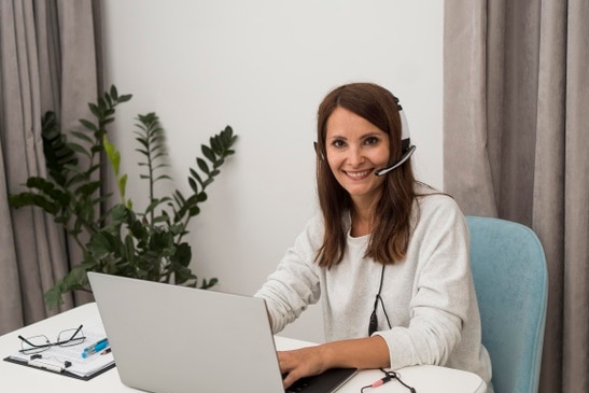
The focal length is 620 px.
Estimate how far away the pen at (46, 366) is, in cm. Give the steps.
Opposite edges: (28, 360), (64, 369)
True size across the view ~ 7.7 cm
Apparent size = sqrt((64 - 28)**2 + (369 - 360)**2) = 37 px
Distance = focal length * true size / apparent size = 620 * 7.7 / 37 = 129.0 cm
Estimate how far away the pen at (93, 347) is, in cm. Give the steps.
Opposite edges: (81, 356), (108, 340)
True size across the view ~ 6.9 cm
Apparent size = sqrt((108 - 81)**2 + (356 - 340)**2) = 31 px
Distance = focal length * true size / apparent size = 620 * 6.9 / 31 = 138.0 cm
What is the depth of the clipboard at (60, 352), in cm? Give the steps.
Opposite edges: (4, 360), (109, 342)
True size across the view ~ 22.4 cm
Apparent size = sqrt((109 - 4)**2 + (360 - 342)**2) = 107 px
Distance = focal length * true size / apparent size = 620 * 22.4 / 107 = 129.8 cm
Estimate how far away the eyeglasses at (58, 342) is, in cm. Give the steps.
Opposite edges: (19, 349), (85, 338)
True size across the view ~ 15.2 cm
Apparent size = sqrt((85 - 19)**2 + (349 - 338)**2) = 67 px
Distance = focal length * true size / apparent size = 620 * 15.2 / 67 = 140.7 cm
